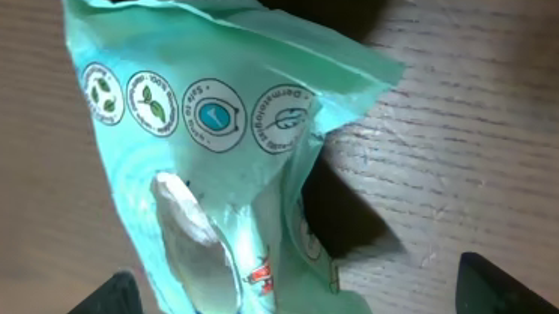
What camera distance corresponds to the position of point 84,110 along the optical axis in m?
0.155

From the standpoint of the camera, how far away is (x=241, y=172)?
92 millimetres

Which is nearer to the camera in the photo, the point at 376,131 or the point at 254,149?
the point at 254,149

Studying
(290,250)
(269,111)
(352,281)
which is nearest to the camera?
(269,111)

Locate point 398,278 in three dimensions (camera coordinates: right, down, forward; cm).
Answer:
(3.9, 4.0, 16.2)

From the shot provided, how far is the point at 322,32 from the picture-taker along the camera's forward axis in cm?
9.5

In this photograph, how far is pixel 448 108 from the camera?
11.9 centimetres

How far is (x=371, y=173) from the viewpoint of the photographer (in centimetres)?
13.8

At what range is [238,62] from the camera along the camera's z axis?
0.288 feet

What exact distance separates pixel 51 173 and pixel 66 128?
0.026 meters

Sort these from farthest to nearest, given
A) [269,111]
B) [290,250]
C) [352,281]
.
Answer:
[352,281]
[290,250]
[269,111]

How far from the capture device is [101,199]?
180mm

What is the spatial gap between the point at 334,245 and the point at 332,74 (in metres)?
0.083

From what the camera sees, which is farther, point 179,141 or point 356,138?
point 356,138

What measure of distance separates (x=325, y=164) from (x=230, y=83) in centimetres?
6.0

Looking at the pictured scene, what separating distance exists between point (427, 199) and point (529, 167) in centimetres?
2.8

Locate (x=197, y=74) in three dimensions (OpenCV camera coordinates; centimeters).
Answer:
(-1.5, -1.5, 8.7)

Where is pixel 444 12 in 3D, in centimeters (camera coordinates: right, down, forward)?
(3.6, -3.2, 10.5)

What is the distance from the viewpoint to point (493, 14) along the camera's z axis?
0.335 ft

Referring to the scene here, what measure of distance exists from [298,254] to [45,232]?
0.127m

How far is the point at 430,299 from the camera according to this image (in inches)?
6.43

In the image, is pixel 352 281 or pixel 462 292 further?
pixel 352 281

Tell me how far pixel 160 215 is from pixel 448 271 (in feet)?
0.314
